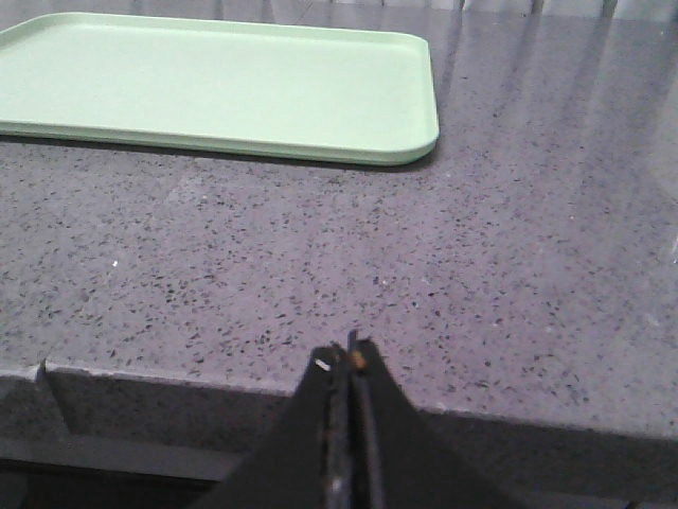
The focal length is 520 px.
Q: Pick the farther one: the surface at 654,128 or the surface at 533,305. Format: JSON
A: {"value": "surface at 654,128"}
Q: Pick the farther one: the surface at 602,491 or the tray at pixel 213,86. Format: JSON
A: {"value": "tray at pixel 213,86"}
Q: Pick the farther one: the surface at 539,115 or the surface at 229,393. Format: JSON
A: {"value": "surface at 539,115"}
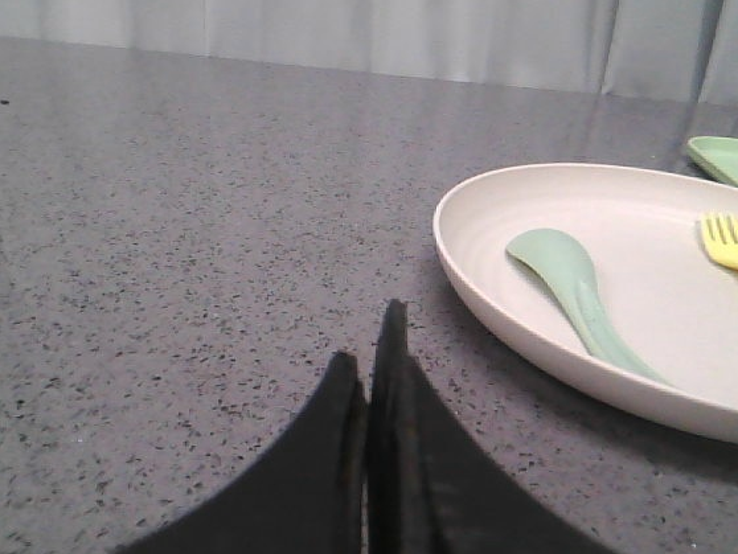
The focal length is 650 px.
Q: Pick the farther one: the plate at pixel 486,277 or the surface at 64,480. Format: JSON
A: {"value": "plate at pixel 486,277"}
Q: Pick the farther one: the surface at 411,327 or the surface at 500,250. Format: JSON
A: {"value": "surface at 500,250"}
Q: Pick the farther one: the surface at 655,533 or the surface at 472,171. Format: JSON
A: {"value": "surface at 472,171"}
